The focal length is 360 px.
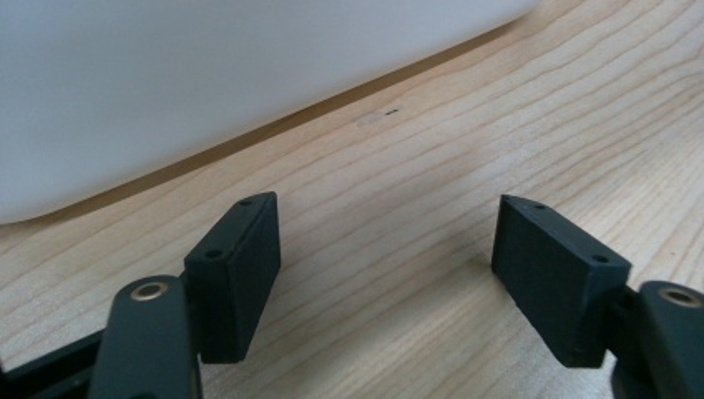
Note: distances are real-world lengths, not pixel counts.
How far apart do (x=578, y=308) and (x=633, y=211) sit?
0.235 feet

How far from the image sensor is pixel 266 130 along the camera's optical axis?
5.17 inches

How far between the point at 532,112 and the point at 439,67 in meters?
0.04

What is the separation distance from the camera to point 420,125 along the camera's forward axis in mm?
133

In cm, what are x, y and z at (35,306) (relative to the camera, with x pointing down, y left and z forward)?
(3.0, 8.8, 10.0)

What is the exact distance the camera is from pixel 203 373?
8.9cm

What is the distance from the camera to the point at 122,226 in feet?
0.37

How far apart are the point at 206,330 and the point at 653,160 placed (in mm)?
150

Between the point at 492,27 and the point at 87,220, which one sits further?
the point at 492,27

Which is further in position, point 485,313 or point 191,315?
point 485,313

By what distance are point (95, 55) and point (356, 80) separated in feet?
0.25

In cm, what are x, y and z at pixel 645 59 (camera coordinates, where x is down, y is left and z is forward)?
(-6.0, -12.4, 15.2)

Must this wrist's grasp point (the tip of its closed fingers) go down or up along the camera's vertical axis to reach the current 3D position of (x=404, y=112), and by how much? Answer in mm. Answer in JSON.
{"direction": "up", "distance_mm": 41}

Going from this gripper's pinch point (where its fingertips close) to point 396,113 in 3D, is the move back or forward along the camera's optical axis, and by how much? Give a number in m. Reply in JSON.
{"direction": "forward", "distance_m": 0.022}

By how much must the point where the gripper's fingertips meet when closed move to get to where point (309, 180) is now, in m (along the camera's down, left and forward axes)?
(-0.014, 0.024, 0.007)

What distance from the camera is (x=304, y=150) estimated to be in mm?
127

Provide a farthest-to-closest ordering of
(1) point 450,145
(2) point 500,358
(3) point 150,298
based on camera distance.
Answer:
(1) point 450,145
(2) point 500,358
(3) point 150,298

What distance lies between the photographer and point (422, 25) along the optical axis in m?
0.12

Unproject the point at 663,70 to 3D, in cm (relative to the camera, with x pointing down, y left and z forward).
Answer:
(-5.4, -12.9, 14.8)

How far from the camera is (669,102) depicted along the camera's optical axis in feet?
0.46

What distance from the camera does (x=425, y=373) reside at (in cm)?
9.2

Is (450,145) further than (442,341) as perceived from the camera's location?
Yes

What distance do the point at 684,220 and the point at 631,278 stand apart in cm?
3.1

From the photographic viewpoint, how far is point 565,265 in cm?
6.9

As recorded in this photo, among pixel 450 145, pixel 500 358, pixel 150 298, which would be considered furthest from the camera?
pixel 450 145

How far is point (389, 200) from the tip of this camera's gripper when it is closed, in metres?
0.009

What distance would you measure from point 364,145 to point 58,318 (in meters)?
0.10
